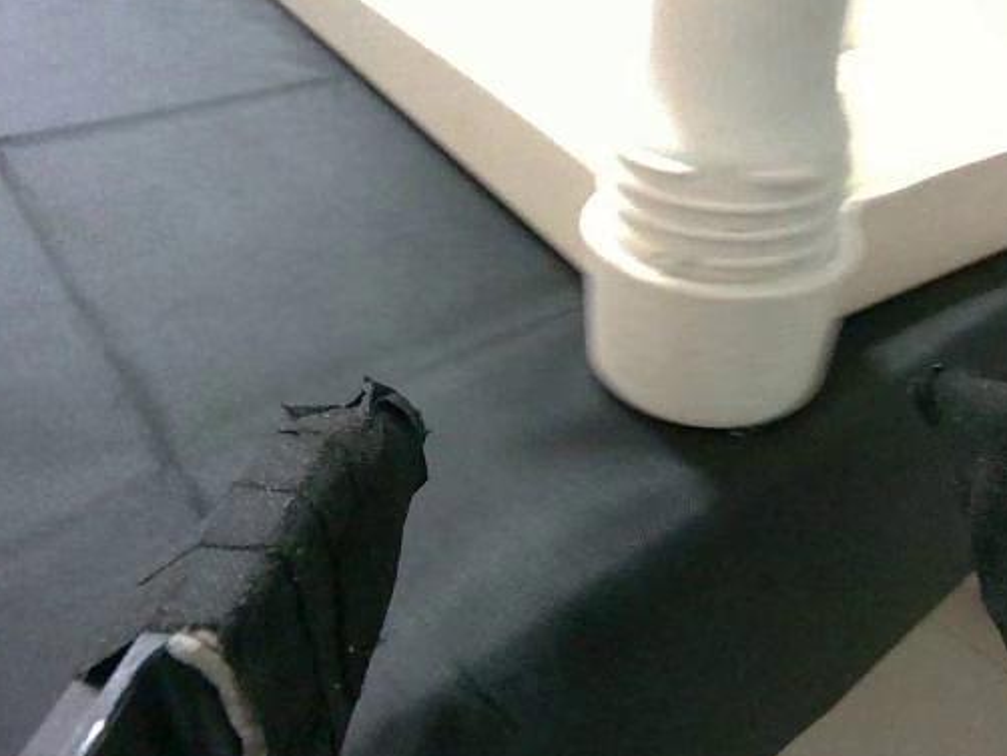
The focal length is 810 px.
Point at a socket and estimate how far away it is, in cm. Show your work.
Position in the image: (729, 237)
Edge pixels: (614, 133), (849, 144)
Span in pixels = √((849 − 614)² + (144 − 133)²) = 235 px
True span ≈ 4.2 cm
Distance = focal length × true span / span in pixels = 810 × 4.2 / 235 = 14.5 cm
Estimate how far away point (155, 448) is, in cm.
16.9
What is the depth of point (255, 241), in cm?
23.6
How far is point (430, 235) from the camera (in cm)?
23.8
